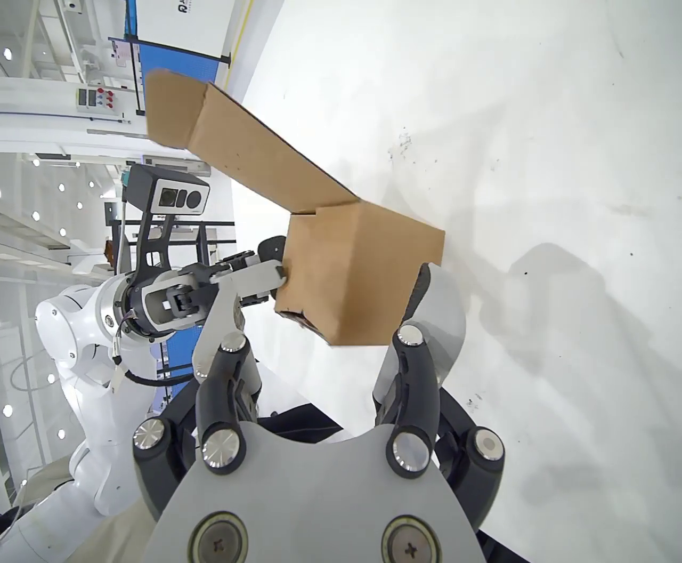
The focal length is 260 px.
Distance of the spot at pixel (76, 372) from the lens?
Roughly 26.3 cm
Judging from the image, how far is the spot at pixel (549, 79) from the spot at pixel (386, 13)?
Roughly 15.9 cm
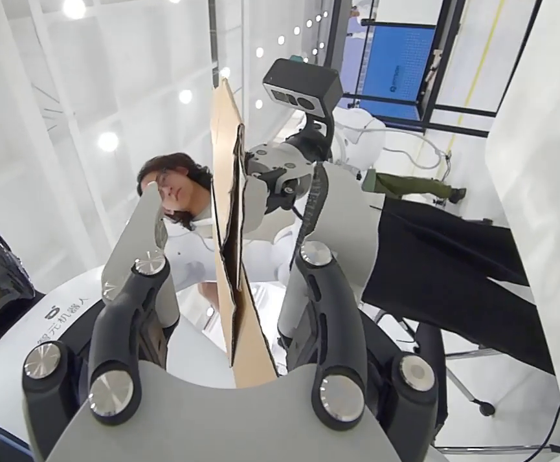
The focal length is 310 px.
Distance of the spot at pixel (52, 336) from the lens?
Roughly 36.8 cm
Judging from the image, how far is the spot at pixel (139, 96) from the spot at pixel (52, 336)?
Roughly 402.9 cm
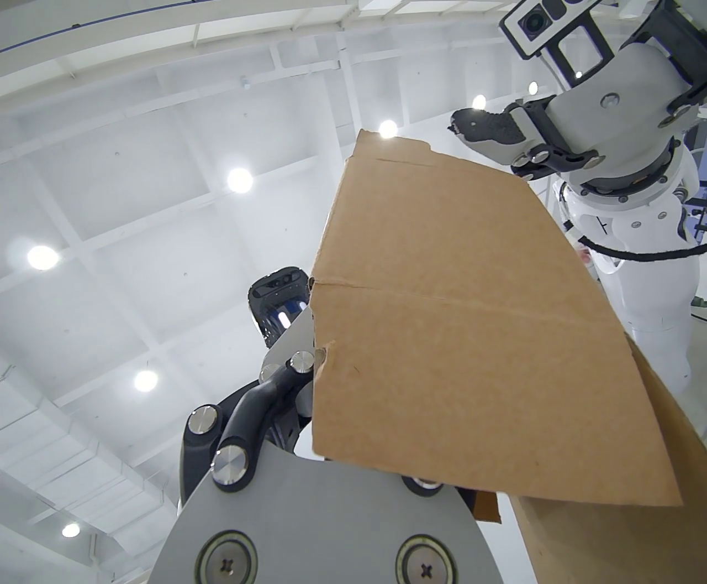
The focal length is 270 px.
Distance of the spot at pixel (230, 161) from the lens?
Roughly 353.6 cm
Judging from the image, how far is the spot at pixel (331, 182) from the spot at pixel (178, 86)?
Roughly 215.6 cm
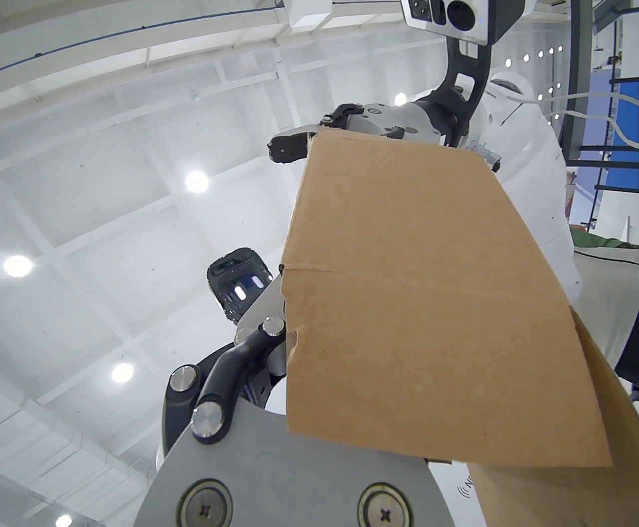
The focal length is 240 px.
Distance of the spot at pixel (101, 36) from the lens?
Roughly 227.6 cm
Judging from the image, how far is the spot at pixel (101, 36) from the spot at pixel (410, 41)?
Roughly 430.0 cm
